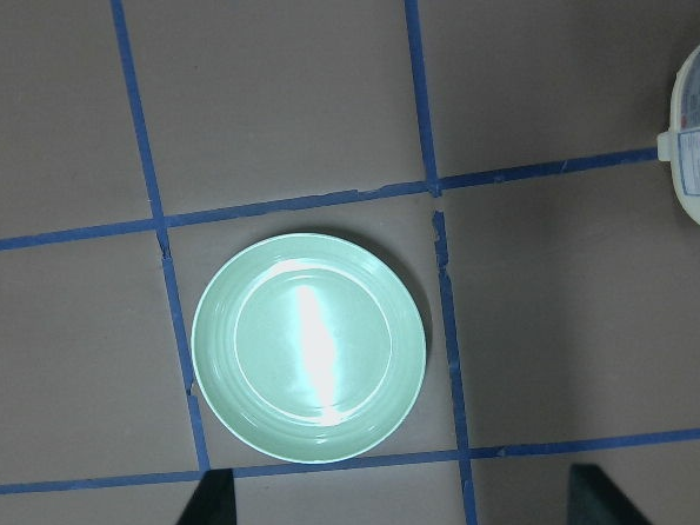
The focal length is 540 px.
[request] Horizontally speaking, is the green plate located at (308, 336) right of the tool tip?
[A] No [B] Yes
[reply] A
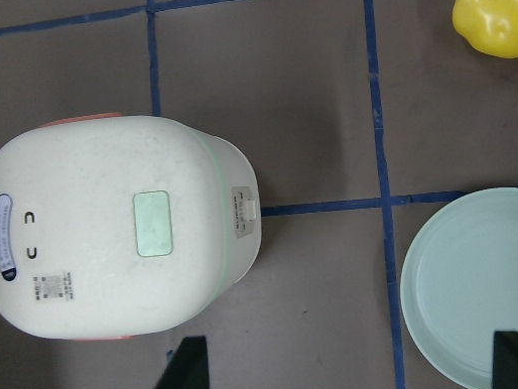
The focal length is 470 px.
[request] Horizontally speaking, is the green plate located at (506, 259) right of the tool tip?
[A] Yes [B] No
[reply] A
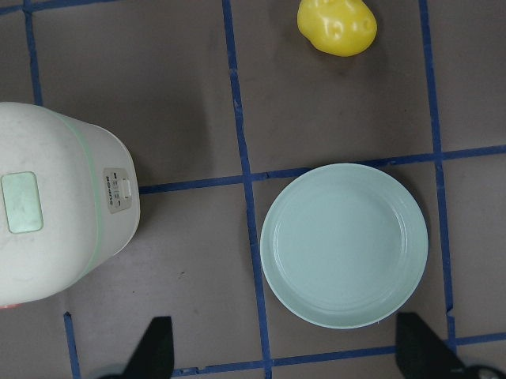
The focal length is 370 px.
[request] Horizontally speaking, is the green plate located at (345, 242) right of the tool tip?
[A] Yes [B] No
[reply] A
